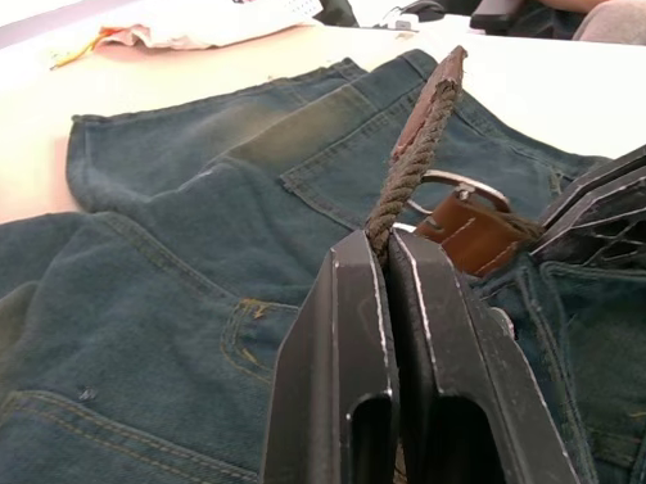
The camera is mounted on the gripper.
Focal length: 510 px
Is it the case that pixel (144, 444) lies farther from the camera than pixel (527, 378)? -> yes
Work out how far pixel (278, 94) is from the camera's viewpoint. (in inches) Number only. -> 17.7
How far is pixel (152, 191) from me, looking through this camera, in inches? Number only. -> 13.2
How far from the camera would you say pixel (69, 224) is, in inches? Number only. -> 11.5
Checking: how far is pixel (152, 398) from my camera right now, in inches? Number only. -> 8.3
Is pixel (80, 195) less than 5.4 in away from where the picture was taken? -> no
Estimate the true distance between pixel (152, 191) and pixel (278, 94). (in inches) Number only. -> 6.6
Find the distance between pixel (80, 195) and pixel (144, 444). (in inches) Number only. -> 8.1
